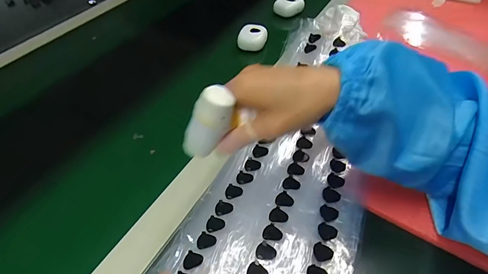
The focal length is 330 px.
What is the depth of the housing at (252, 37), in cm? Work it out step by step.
Edges: (237, 37), (267, 37)
True span ~ 5.1 cm
Apparent span = 267 - 237 = 30 px
Distance from the camera = focal length * true span / apparent span = 330 * 5.1 / 30 = 56.1 cm
